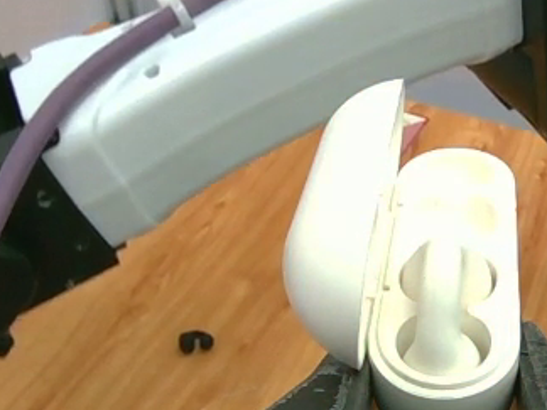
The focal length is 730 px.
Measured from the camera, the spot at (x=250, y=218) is 72.8 centimeters away.
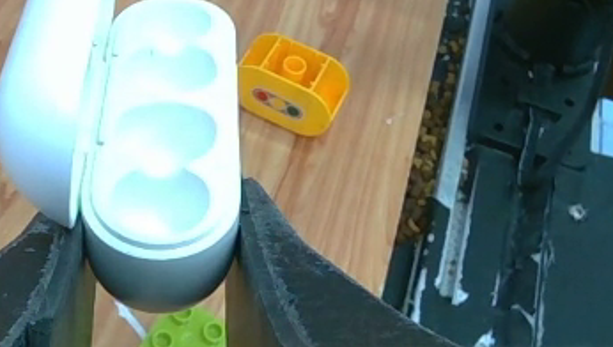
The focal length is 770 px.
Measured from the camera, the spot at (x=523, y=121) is 49.7 centimeters away.
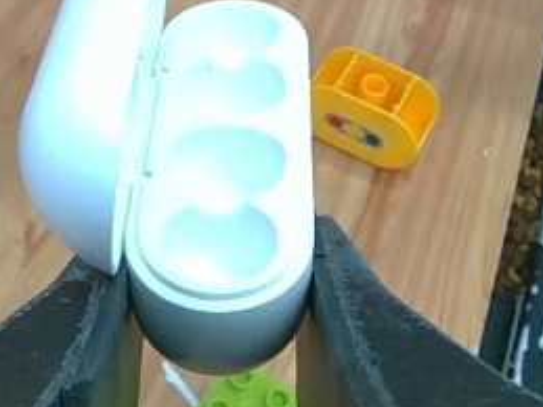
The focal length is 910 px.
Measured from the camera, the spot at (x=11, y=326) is 9.6 centimeters away.
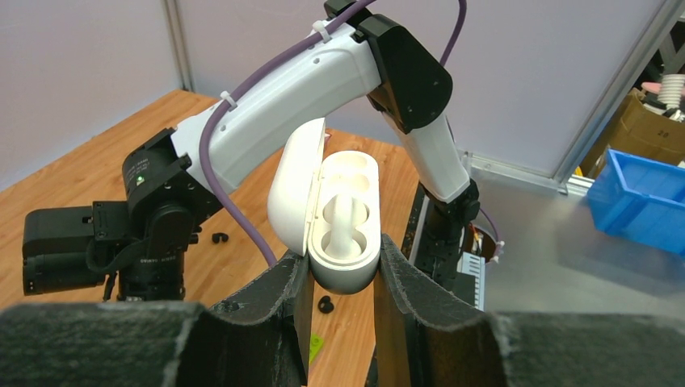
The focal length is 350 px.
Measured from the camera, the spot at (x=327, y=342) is 48.0 centimeters away.
